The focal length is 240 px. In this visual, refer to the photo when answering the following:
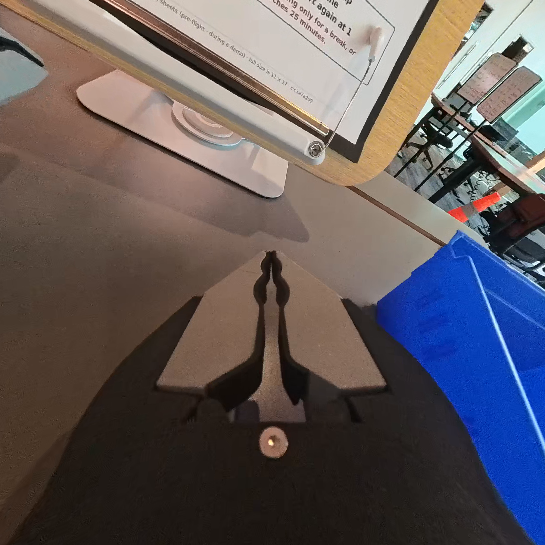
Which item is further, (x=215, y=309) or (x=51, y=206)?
(x=51, y=206)

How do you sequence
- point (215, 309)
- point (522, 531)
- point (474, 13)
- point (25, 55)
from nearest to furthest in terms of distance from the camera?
point (522, 531) < point (215, 309) < point (25, 55) < point (474, 13)

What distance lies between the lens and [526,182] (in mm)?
2119

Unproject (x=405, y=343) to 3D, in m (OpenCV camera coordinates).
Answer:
(0.108, 0.058, 0.197)

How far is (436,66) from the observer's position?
0.656 feet

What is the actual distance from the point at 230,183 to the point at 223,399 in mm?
244

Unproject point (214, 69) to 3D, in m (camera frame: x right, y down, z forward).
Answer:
(-0.040, -0.140, 0.170)

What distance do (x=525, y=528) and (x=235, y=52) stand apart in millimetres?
288

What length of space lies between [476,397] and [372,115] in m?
0.21

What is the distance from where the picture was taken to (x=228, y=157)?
11.38 inches

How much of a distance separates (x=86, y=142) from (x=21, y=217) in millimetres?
96

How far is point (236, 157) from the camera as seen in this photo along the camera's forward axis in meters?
0.30

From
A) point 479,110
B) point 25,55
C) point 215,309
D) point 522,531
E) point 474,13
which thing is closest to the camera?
point 522,531

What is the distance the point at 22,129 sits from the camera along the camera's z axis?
19.0 centimetres

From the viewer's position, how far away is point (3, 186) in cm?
16.0

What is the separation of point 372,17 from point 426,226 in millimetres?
377

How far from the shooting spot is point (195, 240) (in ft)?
0.68

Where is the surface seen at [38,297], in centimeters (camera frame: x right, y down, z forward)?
(-13.1, 1.4, 13.5)

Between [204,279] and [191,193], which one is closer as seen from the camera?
[204,279]

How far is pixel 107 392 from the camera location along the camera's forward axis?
62 mm

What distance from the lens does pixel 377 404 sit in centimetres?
6.0

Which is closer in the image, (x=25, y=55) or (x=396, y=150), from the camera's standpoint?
(x=25, y=55)

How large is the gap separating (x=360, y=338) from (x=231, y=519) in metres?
0.06
